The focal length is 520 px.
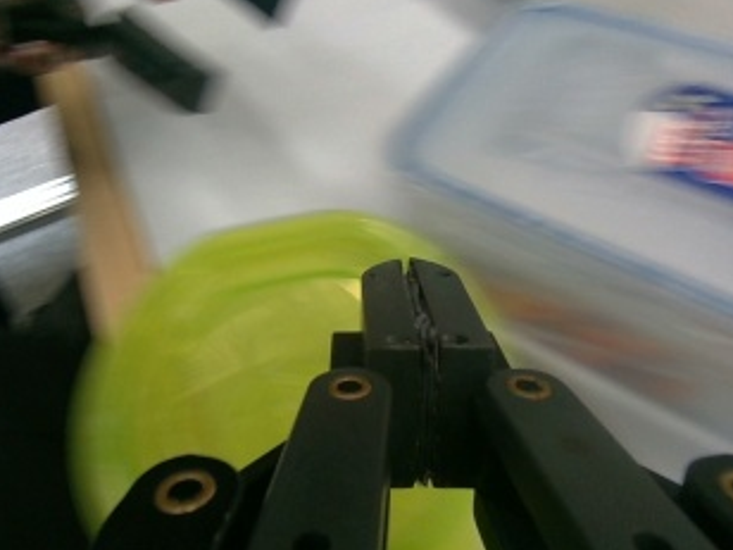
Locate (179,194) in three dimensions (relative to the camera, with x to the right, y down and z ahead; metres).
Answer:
(-0.093, -0.040, 0.255)

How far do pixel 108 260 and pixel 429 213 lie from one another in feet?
0.489

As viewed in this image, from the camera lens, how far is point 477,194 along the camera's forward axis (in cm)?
24.6

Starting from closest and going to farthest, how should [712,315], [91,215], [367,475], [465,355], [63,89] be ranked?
1. [367,475]
2. [465,355]
3. [712,315]
4. [91,215]
5. [63,89]

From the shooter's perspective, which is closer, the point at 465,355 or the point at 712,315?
the point at 465,355

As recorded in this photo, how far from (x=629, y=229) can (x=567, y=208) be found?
0.028 meters

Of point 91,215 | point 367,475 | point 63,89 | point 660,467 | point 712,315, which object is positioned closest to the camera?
point 367,475

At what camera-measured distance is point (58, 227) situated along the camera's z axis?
1.106 m

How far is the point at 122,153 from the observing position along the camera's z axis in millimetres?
273

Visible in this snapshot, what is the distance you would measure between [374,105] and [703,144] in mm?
168

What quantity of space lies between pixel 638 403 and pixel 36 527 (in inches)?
8.56

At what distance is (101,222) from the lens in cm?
24.8

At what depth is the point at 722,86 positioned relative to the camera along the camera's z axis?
0.268 m

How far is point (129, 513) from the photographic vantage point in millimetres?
52

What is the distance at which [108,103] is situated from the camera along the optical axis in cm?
29.8

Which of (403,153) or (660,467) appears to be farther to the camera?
(403,153)

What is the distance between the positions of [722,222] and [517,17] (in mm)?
182

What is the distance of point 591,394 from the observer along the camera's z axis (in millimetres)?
188

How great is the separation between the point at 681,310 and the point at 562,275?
0.154ft

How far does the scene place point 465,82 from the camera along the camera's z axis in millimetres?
295

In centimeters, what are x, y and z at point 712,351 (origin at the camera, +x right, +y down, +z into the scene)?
(13.1, 2.9, 19.6)

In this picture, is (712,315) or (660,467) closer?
(660,467)

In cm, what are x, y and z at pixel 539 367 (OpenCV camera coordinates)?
(6.5, 3.5, 19.5)
